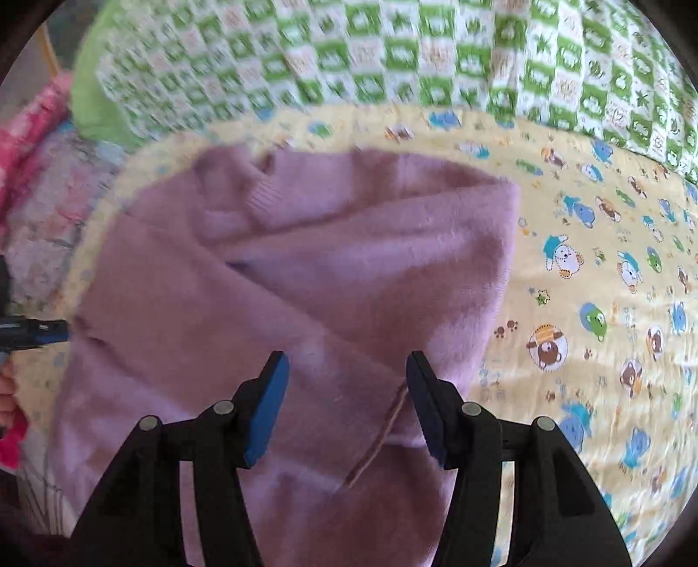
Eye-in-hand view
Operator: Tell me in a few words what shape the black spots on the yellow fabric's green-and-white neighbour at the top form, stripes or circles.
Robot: Neither; it's a green-and-white checked pattern.
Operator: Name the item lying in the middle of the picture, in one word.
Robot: Sweater
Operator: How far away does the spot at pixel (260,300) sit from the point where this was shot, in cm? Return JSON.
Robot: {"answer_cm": 16.2}
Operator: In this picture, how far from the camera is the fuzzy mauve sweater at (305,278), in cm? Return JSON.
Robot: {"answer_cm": 17.8}
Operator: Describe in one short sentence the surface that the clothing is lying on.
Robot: It is lying on a pale yellow fabric printed with small cartoon animals.
